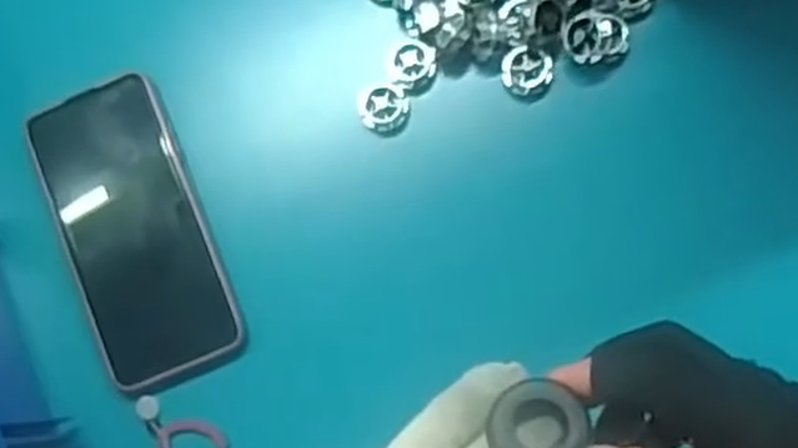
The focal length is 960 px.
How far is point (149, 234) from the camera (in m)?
0.521
